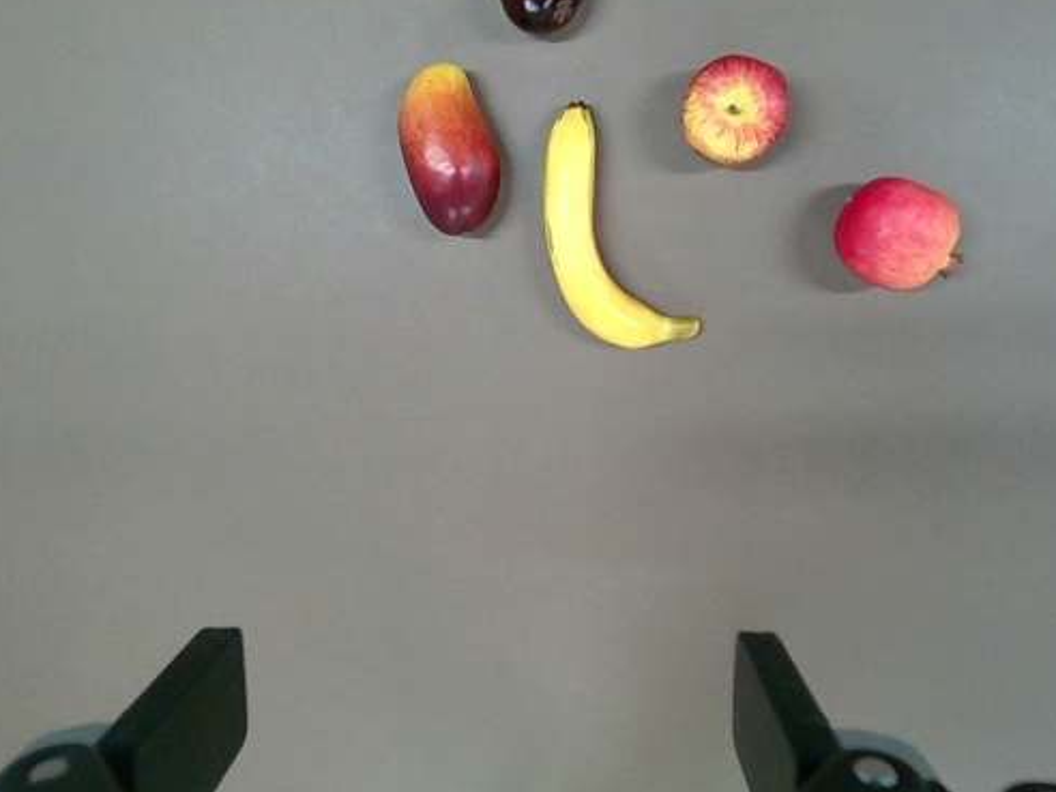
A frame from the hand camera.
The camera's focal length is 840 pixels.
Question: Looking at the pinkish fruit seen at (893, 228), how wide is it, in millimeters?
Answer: Somewhere near 77 millimeters.

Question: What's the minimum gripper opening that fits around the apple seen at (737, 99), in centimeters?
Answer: I'd put it at 6.9 centimeters.

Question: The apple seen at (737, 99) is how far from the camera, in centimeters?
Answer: The depth is 54.7 centimeters.

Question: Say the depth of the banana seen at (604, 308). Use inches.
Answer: It's about 24.1 inches away.

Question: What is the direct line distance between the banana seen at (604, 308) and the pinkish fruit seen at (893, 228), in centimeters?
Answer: Around 20.3 centimeters.

